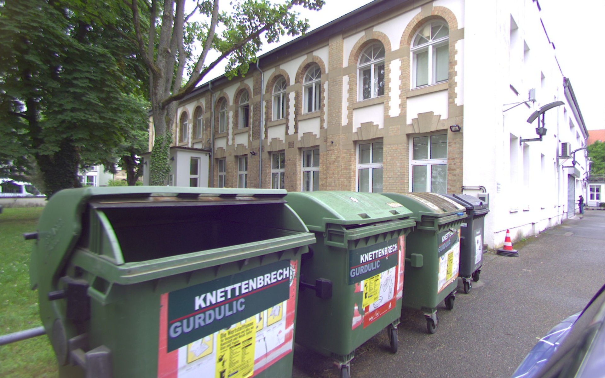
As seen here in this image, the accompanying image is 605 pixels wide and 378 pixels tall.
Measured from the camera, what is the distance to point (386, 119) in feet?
34.6

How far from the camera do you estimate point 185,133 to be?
73.8 feet

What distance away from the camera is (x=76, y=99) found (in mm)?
12195

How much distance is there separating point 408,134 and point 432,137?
78 centimetres

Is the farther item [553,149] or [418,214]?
[553,149]

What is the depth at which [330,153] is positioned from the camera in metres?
12.1

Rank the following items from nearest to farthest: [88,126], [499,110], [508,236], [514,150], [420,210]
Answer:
[420,210] < [499,110] < [508,236] < [514,150] < [88,126]

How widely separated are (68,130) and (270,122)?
8.02 m

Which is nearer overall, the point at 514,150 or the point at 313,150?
the point at 514,150

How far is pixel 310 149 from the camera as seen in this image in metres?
13.4

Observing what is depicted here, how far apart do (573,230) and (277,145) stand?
13.8 meters

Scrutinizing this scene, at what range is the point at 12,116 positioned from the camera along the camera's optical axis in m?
13.5

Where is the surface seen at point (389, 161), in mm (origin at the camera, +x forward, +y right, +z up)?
(10431, 3052, 768)

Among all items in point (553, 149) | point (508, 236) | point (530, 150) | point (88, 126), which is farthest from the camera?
point (553, 149)

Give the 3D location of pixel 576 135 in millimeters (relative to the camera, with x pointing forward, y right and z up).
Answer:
(26632, 23702, 4063)

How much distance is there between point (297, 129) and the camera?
13661 millimetres

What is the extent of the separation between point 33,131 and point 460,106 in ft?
54.6

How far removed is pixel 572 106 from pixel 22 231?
1262 inches

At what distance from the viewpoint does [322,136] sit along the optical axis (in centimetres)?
1255

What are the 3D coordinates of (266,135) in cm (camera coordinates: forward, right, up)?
(1512, -153, 234)

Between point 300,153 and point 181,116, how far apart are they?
12448 millimetres

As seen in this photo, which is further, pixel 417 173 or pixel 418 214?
pixel 417 173

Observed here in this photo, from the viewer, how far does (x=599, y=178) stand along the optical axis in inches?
2007
